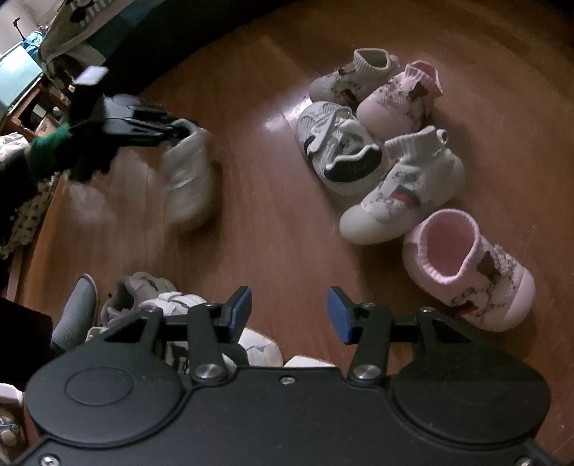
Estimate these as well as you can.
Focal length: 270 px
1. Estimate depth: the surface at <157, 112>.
Estimated at 30.9 centimetres.
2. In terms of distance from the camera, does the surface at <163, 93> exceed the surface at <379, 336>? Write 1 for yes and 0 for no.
1
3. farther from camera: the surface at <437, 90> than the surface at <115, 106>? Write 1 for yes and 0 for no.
0
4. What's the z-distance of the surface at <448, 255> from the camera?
That's 18.0 centimetres.
